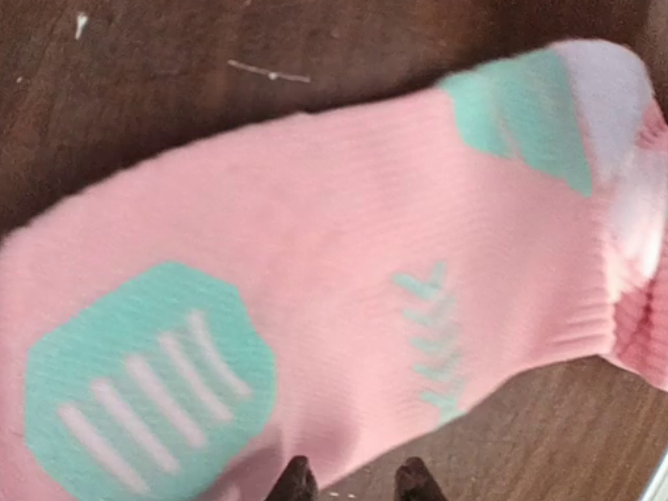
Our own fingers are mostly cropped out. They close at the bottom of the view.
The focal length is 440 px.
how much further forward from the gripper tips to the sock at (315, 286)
2.0 cm

